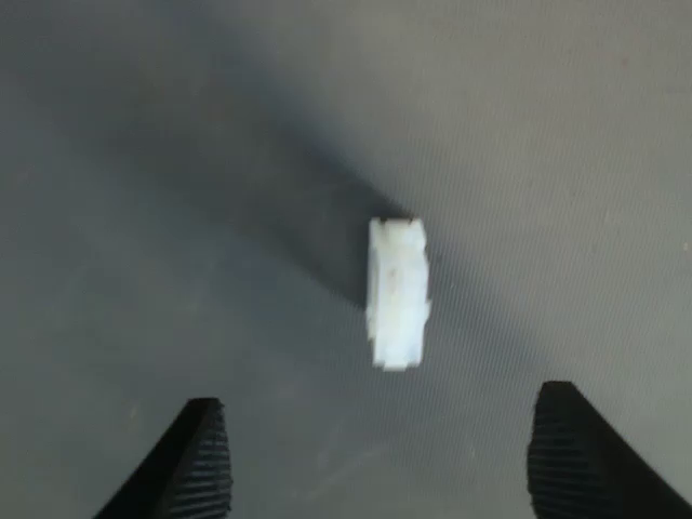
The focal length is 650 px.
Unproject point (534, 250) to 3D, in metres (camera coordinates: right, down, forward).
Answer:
(0.048, -0.002, 0.167)

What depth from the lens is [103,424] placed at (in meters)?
0.18

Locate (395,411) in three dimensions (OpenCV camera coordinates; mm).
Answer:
(14, 43, 184)

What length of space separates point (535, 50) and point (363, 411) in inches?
4.07

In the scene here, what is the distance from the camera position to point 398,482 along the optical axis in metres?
0.19

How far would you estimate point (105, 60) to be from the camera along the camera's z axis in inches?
5.83

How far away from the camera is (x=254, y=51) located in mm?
148

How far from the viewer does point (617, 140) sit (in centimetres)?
15.7

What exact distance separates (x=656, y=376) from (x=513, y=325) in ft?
0.14

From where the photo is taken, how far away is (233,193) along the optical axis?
0.16 meters

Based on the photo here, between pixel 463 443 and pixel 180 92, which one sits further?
pixel 463 443

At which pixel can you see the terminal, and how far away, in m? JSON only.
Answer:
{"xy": [398, 293], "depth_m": 0.147}

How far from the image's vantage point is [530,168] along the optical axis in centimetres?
15.9

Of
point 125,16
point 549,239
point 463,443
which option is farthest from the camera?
point 463,443

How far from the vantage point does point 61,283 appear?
0.17 meters

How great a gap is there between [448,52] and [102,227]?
0.304 ft

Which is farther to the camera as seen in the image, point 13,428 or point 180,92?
point 13,428
